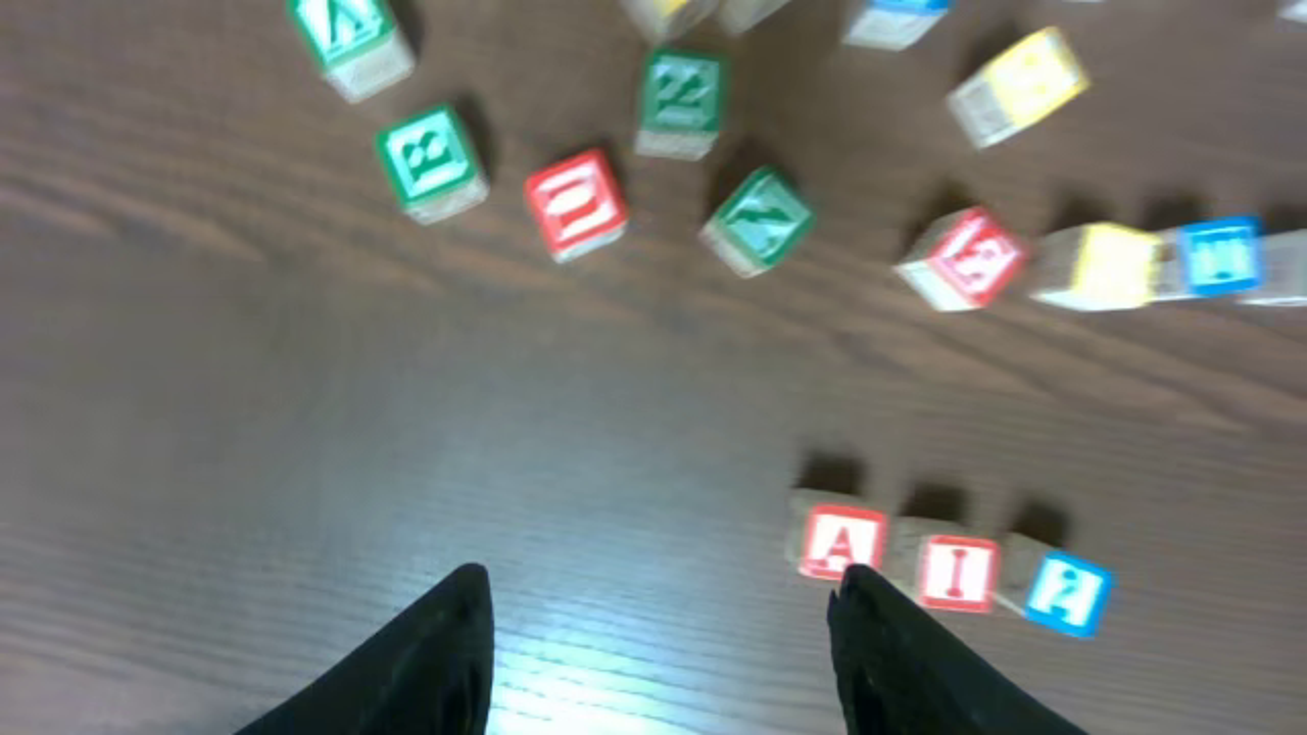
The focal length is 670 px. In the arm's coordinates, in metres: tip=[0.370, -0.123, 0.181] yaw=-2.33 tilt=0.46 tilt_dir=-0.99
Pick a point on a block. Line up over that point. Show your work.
Block: at (1032, 80)
Spot straight below the gripper: (608, 441)
Offset right in the picture ≈ 0.167 m
Offset up in the picture ≈ 0.147 m
Picture right, in the arm's axes = (cos(yaw), sin(yaw)) = (cos(-2.33), sin(-2.33)) = (-0.688, -0.725)
Picture up, in the arm's axes = (-sin(yaw), cos(yaw)) = (0.725, -0.688)
Move = offset right × picture right + offset up × picture up = 0.167 × (-0.688, -0.725) + 0.147 × (0.725, -0.688) = (-0.008, -0.222) m
Target = tip + move = (0.370, -0.123) + (-0.008, -0.222) = (0.362, -0.345) m
Distance to move = √((-0.008)² + (-0.222)²) = 0.222 m
Lined up before moving (within 0.02 m)? 0.222 ≥ 0.02, so no
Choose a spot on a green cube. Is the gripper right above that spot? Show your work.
Green cube: at (423, 145)
Spot straight below the gripper: (608, 441)
Offset right in the picture ≈ -0.070 m
Offset up in the picture ≈ 0.113 m
Picture right, in the arm's axes = (cos(yaw), sin(yaw)) = (cos(-2.33), sin(-2.33)) = (-0.688, -0.725)
Picture up, in the arm's axes = (-sin(yaw), cos(yaw)) = (0.725, -0.688)
Move = offset right × picture right + offset up × picture up = -0.070 × (-0.688, -0.725) + 0.113 × (0.725, -0.688) = (0.130, -0.027) m
Target = tip + move = (0.370, -0.123) + (0.130, -0.027) = (0.500, -0.150) m
Distance to move = √(0.130² + (-0.027)²) = 0.133 m
Lined up (within 0.02 m)? 0.133 ≥ 0.02, so no
